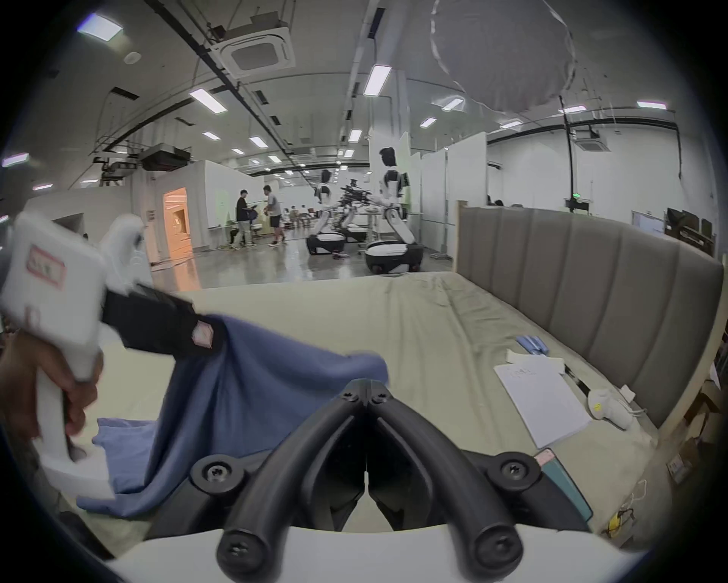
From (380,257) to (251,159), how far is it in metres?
7.802

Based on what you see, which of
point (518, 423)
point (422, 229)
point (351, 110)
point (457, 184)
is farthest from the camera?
point (351, 110)

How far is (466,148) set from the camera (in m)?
2.216

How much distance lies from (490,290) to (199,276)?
426.1cm

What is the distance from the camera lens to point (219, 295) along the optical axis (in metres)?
0.877

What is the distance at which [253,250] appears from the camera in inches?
203.81

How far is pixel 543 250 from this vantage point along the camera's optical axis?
488 millimetres

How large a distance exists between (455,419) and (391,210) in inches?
97.02

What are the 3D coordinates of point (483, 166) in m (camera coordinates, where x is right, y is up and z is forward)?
(1.391, 1.458, 1.988)

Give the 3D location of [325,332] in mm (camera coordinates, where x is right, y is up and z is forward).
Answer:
(-106, -111, 582)

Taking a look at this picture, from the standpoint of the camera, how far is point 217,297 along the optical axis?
2.818ft

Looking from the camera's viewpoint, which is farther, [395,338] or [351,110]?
[351,110]

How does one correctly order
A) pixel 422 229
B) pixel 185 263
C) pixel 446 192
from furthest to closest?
pixel 185 263 > pixel 422 229 > pixel 446 192

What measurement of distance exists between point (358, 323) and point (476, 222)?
0.673 m

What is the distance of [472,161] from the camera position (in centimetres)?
218.8

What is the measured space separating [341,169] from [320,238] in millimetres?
5037

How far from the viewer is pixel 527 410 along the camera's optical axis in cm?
27.4

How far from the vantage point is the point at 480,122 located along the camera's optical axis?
6.067 m

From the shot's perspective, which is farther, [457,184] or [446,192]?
[446,192]

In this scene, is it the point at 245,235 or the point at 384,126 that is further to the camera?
the point at 245,235

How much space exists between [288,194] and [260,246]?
260.6cm

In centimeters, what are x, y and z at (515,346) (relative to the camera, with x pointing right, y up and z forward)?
(38.4, -13.8, 45.1)

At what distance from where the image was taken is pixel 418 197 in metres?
4.099
